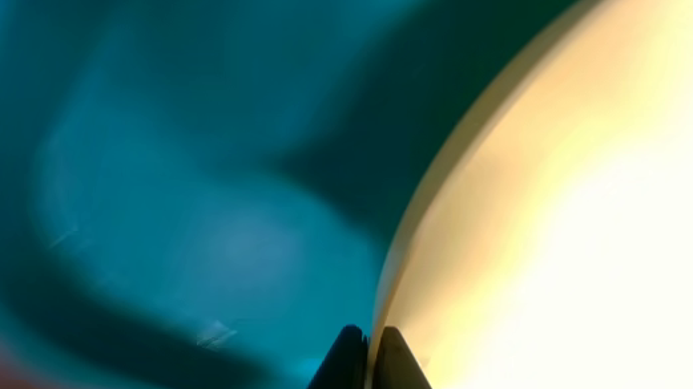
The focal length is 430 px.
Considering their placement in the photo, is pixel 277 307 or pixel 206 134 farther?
pixel 277 307

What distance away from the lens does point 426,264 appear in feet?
0.351

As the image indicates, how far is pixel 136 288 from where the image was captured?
0.387ft

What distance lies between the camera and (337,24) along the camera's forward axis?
0.313ft

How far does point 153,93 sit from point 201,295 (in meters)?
0.056

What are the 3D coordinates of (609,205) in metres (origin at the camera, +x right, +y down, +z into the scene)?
(0.068, 0.003, 0.107)

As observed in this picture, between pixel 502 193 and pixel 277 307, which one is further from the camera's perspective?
pixel 277 307

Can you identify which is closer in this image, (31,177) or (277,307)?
(31,177)

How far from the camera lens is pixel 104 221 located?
0.109m

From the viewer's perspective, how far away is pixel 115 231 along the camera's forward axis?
0.361 feet

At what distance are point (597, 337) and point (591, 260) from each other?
0.029m

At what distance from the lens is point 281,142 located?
0.105m

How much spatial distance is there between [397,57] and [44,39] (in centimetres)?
7.3

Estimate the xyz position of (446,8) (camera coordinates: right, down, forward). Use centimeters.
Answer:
(2.3, -4.2, 9.6)

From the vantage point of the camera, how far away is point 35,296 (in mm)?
115

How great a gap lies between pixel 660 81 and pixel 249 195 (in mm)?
101

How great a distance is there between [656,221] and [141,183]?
0.433 feet

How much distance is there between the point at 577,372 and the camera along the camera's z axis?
12.9cm

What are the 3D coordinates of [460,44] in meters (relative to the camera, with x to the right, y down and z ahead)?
(0.027, -0.035, 0.100)

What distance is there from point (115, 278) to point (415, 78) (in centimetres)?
9.3

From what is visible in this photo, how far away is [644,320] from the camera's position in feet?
0.407
